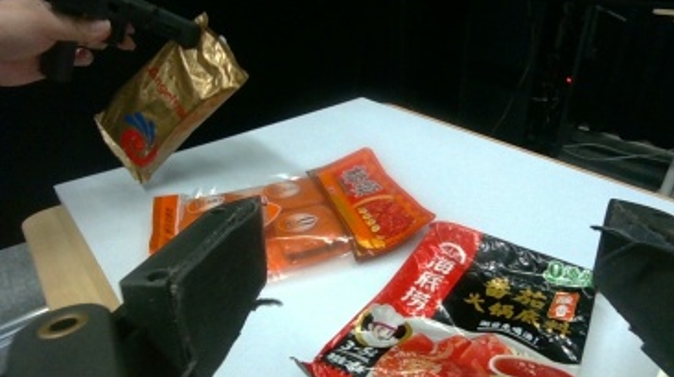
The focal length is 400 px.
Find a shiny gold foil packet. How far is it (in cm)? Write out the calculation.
Pixel: (168, 96)
Opposite edges: (141, 68), (199, 124)
Size in the image = √((199 − 141)² + (124 − 68)²) = 81 px
Actual size ≈ 9.0 cm
Depth = focal length × actual size / size in the image = 400 × 9.0 / 81 = 44.4 cm
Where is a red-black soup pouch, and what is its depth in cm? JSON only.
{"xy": [461, 339], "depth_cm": 27.0}
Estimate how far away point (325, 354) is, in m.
0.246
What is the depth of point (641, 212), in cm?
8.1
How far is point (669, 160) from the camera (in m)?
1.872
